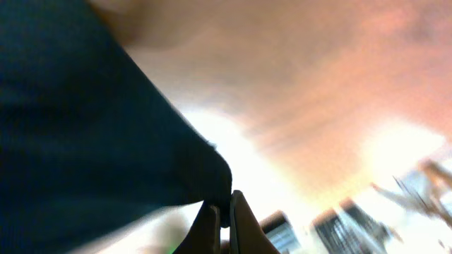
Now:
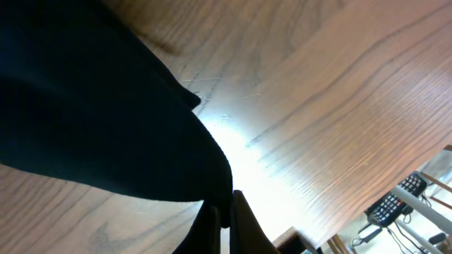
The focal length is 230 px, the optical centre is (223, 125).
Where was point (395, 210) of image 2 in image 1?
out of view
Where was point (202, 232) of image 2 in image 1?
on the gripper
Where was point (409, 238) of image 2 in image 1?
out of view
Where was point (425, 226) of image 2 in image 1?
out of view
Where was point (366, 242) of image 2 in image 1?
out of view
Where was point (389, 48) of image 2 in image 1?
[369, 82]
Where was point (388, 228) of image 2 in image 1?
out of view
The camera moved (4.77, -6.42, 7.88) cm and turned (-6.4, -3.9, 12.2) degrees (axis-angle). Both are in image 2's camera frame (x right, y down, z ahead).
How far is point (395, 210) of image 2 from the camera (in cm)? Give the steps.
Same point in image 1: out of view, so can't triangulate
Depth ≈ 160.7 cm
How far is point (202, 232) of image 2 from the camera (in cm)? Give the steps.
Same point in image 1: it moves with the camera, so can't triangulate
Depth ≈ 6.5 cm
